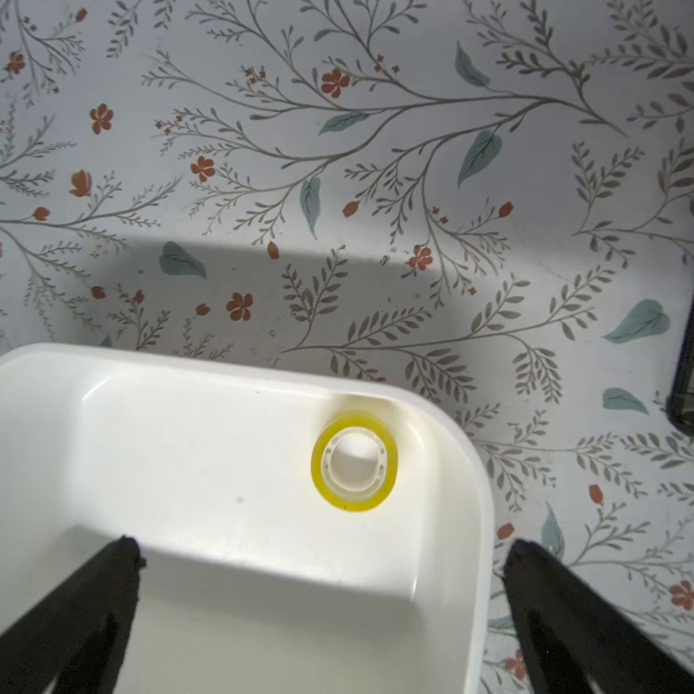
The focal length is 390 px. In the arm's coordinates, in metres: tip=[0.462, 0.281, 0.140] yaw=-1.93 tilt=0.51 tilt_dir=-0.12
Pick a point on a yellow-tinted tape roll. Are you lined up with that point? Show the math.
Yellow-tinted tape roll: at (349, 420)
Spot straight below the gripper: (359, 446)
Gap right in the picture ~ -0.004 m
Gap up in the picture ~ 0.014 m
Picture right, in the arm's axes = (cos(yaw), sin(yaw)) = (cos(-1.93), sin(-1.93)) = (-0.352, -0.936)
Picture up, in the arm's axes = (-sin(yaw), cos(yaw)) = (0.936, -0.352)
Move = gap right * picture right + gap up * picture up = -0.004 * (-0.352, -0.936) + 0.014 * (0.936, -0.352) = (0.015, -0.001) m
Goal = tip + move = (0.462, 0.281) + (0.015, -0.001) = (0.477, 0.280) m
Length of the move = sqrt(0.015**2 + (-0.001)**2) = 0.015 m
Lined up (within 0.02 m)? 0.015 < 0.02, so yes
